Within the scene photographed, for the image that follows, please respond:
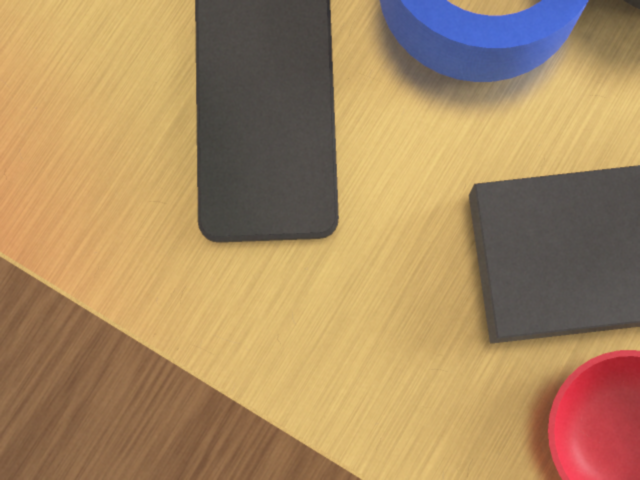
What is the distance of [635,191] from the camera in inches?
20.90

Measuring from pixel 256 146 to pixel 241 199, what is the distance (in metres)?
0.03

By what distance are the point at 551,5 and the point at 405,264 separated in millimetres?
147

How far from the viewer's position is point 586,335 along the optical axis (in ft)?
1.78

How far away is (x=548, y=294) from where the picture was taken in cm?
52.1

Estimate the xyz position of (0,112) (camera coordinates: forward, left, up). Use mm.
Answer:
(570, 169, 67)

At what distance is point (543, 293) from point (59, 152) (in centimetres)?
25.9

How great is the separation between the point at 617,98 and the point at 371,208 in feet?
0.47

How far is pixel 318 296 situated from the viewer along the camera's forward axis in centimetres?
54.8

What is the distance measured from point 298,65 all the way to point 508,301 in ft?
0.54

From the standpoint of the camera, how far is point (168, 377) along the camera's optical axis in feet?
3.88

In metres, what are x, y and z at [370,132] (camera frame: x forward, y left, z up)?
(0.565, -0.026, 0.056)

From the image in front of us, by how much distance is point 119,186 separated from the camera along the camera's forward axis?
561 millimetres

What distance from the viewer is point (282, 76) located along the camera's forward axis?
56.3 centimetres

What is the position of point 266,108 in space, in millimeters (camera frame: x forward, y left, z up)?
(559, 28, 68)

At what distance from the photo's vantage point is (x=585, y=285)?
522 millimetres

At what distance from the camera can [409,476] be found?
20.84 inches

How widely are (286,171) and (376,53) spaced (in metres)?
0.08
